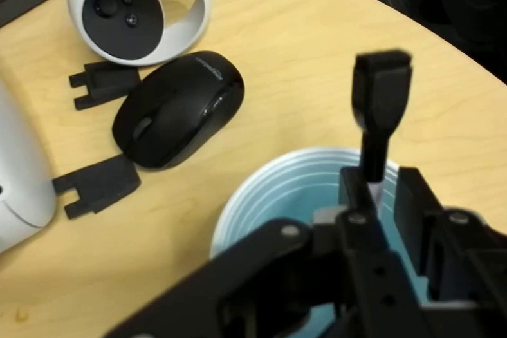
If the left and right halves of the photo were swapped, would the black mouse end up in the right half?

yes

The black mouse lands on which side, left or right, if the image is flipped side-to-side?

right

